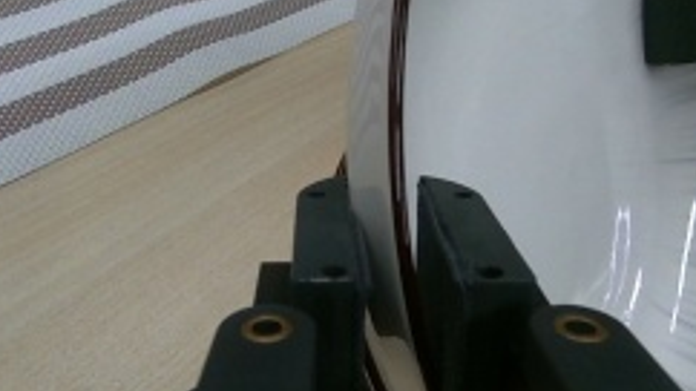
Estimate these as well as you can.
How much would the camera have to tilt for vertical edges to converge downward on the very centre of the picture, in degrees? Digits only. 40
